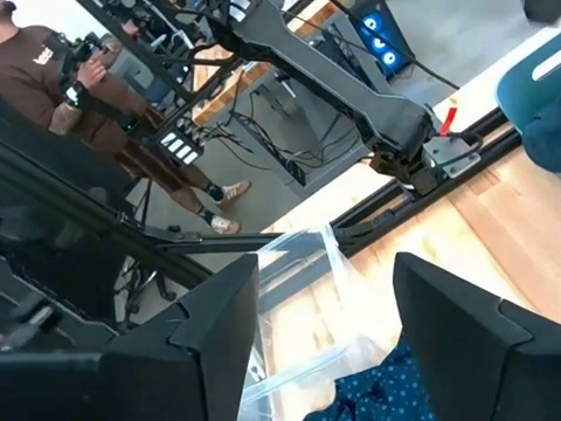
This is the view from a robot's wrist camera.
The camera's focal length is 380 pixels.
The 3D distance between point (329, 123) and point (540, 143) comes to 72.1 inches.
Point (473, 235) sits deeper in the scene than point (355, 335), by 5.2 inches.
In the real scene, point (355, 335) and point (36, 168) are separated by 15.7 inches, point to point.
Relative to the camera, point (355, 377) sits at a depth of 16.7 inches.
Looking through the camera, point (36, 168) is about 17.6 inches away.
